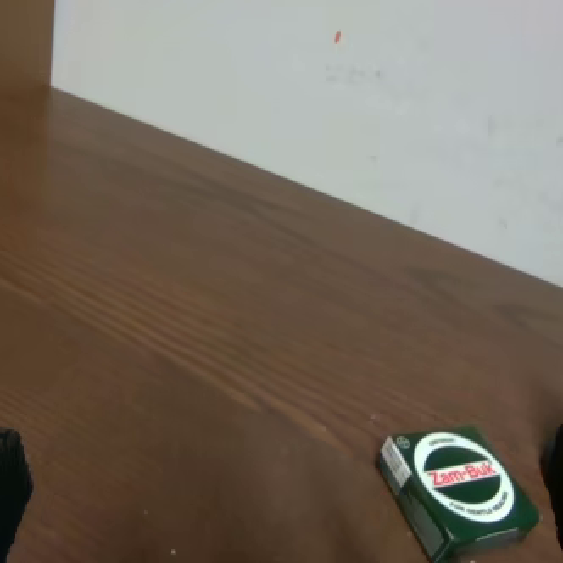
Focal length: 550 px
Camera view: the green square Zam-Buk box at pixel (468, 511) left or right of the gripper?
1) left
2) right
2

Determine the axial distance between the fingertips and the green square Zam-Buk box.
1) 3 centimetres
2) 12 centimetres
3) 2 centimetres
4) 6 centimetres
2

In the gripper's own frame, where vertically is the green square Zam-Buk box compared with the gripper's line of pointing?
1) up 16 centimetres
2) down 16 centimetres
2

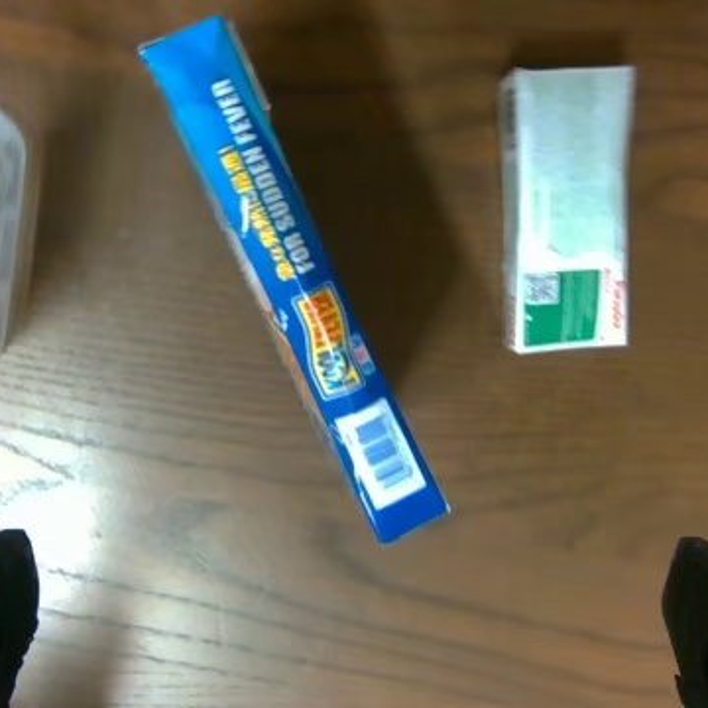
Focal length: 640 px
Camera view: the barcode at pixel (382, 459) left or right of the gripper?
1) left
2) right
2

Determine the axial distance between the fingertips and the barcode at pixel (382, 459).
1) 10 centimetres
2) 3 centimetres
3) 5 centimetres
1

